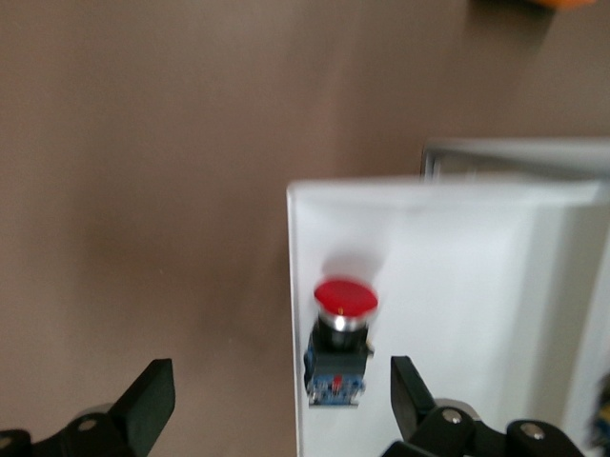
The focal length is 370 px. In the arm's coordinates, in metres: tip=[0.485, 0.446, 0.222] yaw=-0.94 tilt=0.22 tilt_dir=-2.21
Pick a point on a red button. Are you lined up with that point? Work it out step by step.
Red button: at (342, 342)
Going straight down, the gripper lands at: (279, 217)
Offset right in the picture ≈ 0.034 m
Offset up in the picture ≈ -0.018 m
Picture right, in the arm's axes = (cos(yaw), sin(yaw)) = (cos(-0.94), sin(-0.94)) = (0.590, -0.808)
Picture up, in the arm's axes = (-sin(yaw), cos(yaw)) = (0.808, 0.590)
Move = offset right · picture right + offset up · picture up = 0.034 · (0.590, -0.808) + (-0.018) · (0.808, 0.590) = (0.006, -0.038) m
Target = tip + move = (0.485, 0.446) + (0.006, -0.038) = (0.491, 0.408) m
Length of the move = √(0.006² + (-0.038)²) = 0.038 m
Lined up (within 0.02 m)? 0.038 ≥ 0.02, so no
